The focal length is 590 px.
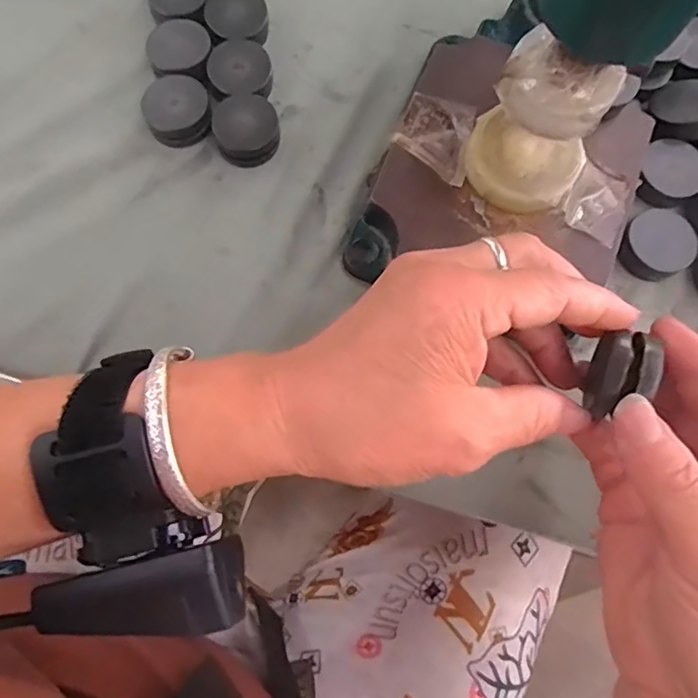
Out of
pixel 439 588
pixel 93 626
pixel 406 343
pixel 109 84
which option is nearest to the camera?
pixel 406 343

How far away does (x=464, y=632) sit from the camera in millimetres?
327

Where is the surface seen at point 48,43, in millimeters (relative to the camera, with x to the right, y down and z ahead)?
(-164, -166, 303)

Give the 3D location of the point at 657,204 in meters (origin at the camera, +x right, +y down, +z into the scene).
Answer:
(0.150, -0.071, 0.292)

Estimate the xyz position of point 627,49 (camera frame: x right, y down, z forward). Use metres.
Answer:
(0.084, -0.091, 0.178)

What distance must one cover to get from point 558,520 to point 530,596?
98mm

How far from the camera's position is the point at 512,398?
0.198 meters

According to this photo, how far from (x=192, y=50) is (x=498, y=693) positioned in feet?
1.239

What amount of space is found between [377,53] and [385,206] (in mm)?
109

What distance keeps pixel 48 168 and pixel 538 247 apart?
237 millimetres

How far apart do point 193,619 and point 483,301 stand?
0.141m

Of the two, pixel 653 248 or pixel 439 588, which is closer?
pixel 653 248

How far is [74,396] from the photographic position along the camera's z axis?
0.190 metres

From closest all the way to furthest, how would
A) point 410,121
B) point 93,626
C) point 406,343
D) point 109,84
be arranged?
1. point 406,343
2. point 93,626
3. point 410,121
4. point 109,84

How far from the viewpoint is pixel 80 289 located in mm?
277

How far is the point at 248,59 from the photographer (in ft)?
0.966

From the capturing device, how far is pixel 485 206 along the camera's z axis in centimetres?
26.4

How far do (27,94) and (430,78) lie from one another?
0.208m

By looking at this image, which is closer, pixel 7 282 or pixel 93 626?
pixel 93 626

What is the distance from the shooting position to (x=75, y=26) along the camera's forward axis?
0.310m

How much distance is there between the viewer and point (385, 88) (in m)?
0.308

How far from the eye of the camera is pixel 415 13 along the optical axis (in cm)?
32.1

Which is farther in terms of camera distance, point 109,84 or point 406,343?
point 109,84
